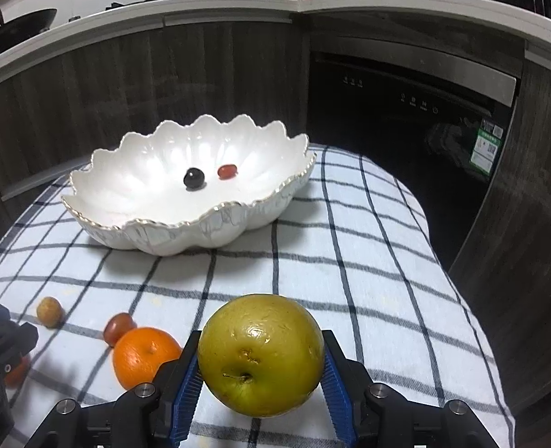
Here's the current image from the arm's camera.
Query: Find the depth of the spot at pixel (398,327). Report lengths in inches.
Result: about 7.5 inches
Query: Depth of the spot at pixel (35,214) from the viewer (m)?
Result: about 0.311 meters
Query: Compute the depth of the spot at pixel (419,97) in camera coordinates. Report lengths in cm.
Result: about 45.4 centimeters
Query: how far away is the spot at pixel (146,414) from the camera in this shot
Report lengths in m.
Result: about 0.057 meters
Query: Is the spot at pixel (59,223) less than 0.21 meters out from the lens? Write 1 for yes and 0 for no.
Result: 0
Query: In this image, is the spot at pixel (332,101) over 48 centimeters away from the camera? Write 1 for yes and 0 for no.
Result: 1
